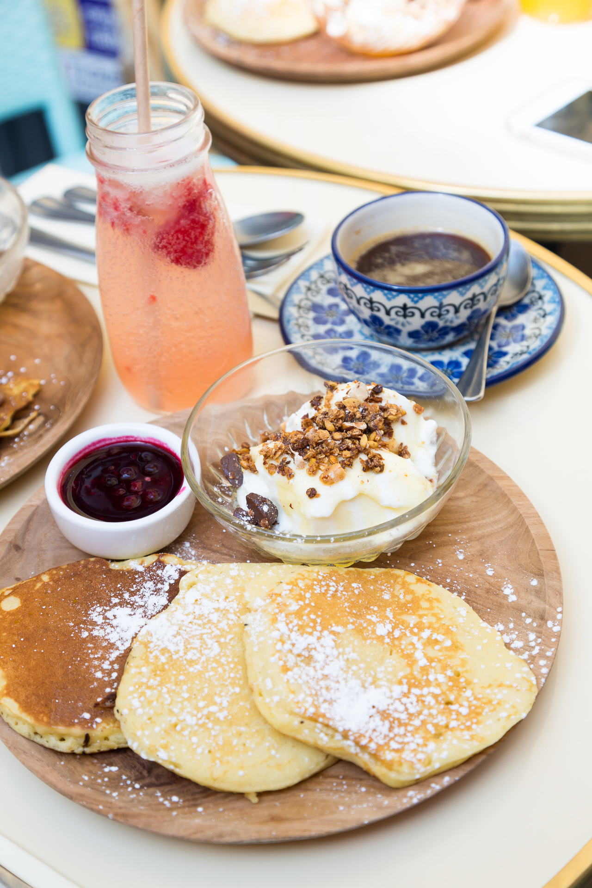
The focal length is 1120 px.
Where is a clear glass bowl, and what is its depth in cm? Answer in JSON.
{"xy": [285, 395], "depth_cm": 50.0}
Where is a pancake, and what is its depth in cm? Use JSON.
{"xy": [383, 671], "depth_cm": 39.3}
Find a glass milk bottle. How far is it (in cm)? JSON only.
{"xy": [163, 248], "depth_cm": 45.9}
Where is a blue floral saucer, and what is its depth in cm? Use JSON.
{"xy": [453, 360], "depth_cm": 51.7}
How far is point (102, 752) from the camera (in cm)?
39.4
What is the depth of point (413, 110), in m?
0.709
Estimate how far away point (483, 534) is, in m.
0.447
